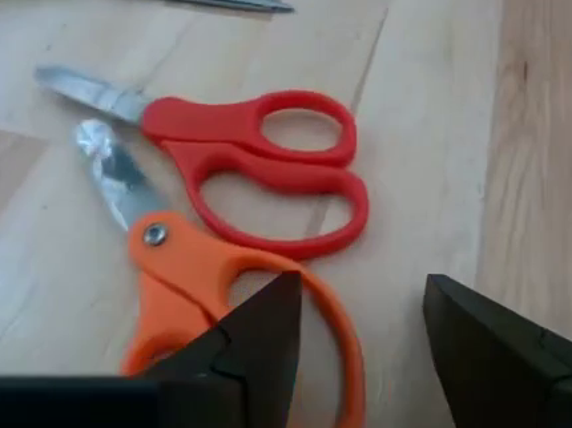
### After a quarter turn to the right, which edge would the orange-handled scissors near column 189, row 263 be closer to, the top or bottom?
top

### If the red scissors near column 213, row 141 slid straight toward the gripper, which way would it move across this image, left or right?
right

